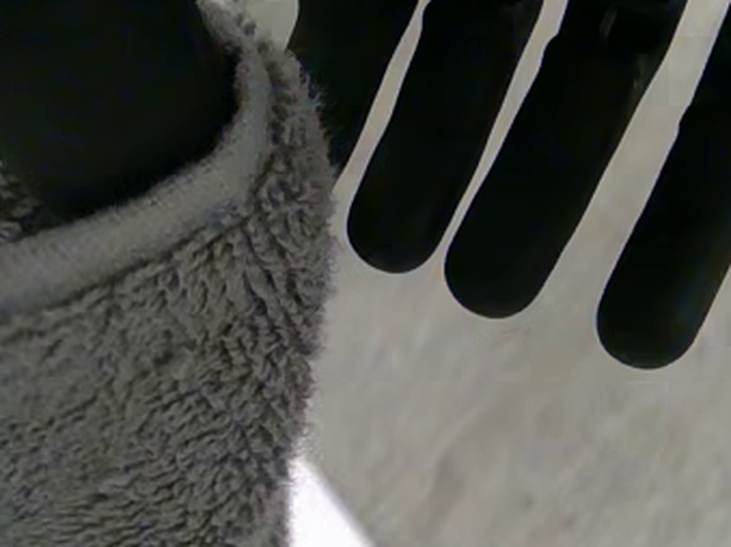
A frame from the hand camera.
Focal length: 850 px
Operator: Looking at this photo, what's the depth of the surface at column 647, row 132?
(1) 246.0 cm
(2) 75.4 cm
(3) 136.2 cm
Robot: (2) 75.4 cm
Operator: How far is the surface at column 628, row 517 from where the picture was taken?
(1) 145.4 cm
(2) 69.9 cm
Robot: (2) 69.9 cm
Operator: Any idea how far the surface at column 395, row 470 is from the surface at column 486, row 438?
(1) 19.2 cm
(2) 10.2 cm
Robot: (2) 10.2 cm
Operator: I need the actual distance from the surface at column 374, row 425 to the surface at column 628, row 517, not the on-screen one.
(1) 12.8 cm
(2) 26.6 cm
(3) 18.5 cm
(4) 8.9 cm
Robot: (2) 26.6 cm
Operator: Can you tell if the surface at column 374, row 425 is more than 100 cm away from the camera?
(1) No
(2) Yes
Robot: (1) No
